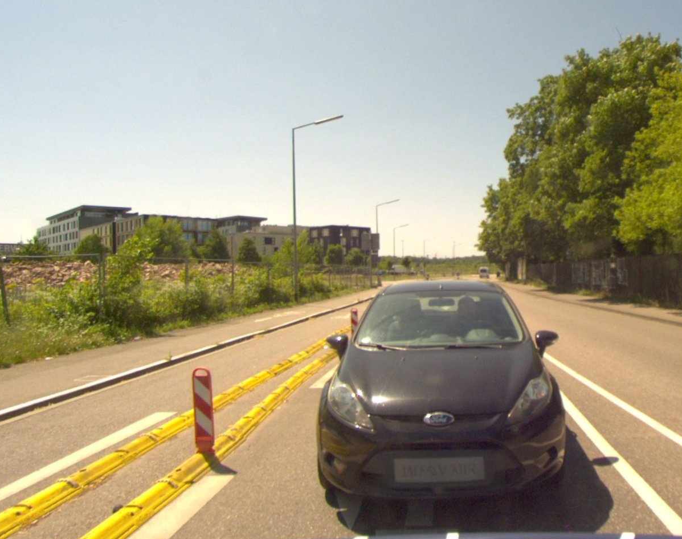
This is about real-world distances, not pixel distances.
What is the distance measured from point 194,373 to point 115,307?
4.90 meters

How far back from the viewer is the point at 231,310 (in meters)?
19.4

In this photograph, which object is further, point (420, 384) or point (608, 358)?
point (608, 358)

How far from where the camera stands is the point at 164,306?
622 inches

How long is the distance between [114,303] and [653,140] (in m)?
18.0

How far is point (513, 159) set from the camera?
1305 inches

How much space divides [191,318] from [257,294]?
5.86 meters

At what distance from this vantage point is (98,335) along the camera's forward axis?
12.5 metres

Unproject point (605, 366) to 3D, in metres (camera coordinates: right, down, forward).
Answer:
(4.63, 1.68, 8.23)

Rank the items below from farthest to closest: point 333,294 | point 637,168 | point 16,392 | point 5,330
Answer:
1. point 333,294
2. point 637,168
3. point 5,330
4. point 16,392

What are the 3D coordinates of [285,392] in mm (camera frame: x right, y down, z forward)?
(-656, 1677, 7418)

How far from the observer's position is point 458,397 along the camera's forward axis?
3.23 meters

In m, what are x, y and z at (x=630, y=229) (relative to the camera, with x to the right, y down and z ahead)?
(9.82, -1.34, 15.89)

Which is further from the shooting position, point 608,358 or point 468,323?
point 608,358

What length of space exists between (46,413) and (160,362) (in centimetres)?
338

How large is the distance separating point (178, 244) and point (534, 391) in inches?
2871

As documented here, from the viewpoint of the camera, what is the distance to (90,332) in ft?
42.8

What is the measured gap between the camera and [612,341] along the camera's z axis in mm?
11100

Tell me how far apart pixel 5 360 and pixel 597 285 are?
984 inches

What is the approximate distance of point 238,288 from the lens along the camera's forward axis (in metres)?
21.4

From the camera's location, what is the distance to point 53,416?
7348 mm

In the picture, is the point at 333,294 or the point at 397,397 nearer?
the point at 397,397

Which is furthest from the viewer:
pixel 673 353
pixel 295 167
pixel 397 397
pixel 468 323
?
pixel 295 167
